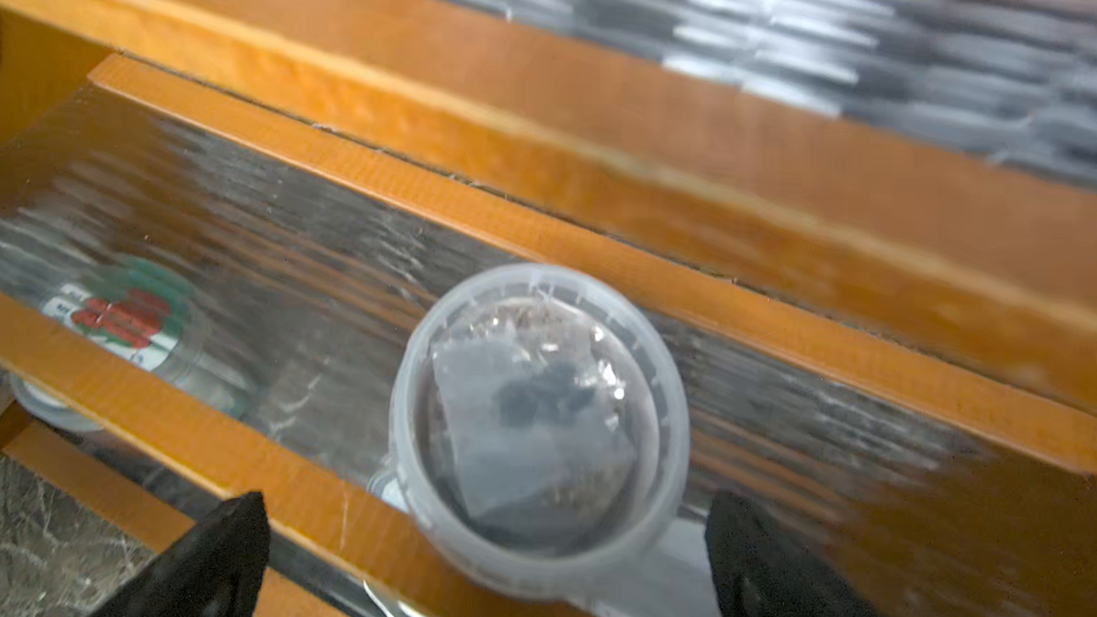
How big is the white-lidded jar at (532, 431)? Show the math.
True size ≈ 6.7 cm
Opposite edges: (416, 521), (658, 335)
Size in the image = √((658 - 416)² + (521 - 335)²) = 305 px
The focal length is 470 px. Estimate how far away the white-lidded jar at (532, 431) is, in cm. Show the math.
Distance from the camera = focal length × true size / size in the image = 470 × 6.7 / 305 = 10.3 cm
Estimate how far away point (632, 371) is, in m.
0.113
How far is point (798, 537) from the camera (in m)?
0.160
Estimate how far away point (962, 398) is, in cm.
17.3
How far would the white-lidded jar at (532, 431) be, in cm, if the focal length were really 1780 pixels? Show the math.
Distance from the camera = focal length × true size / size in the image = 1780 × 6.7 / 305 = 39.1 cm
